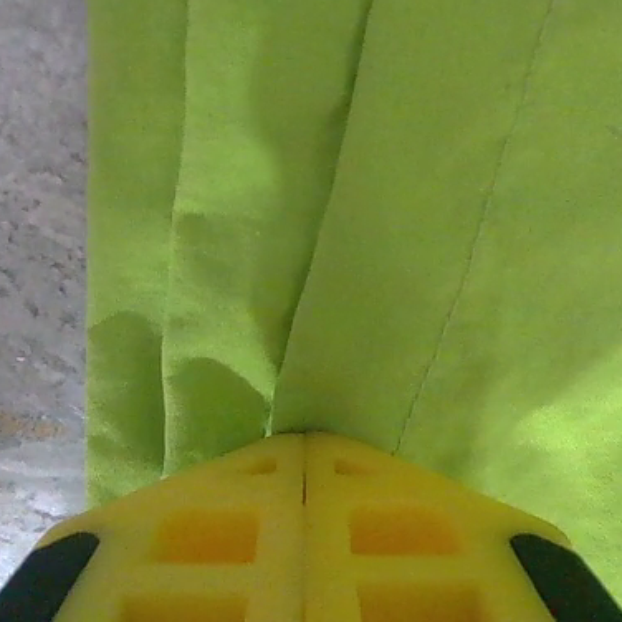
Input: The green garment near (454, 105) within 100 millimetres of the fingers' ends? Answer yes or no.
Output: yes
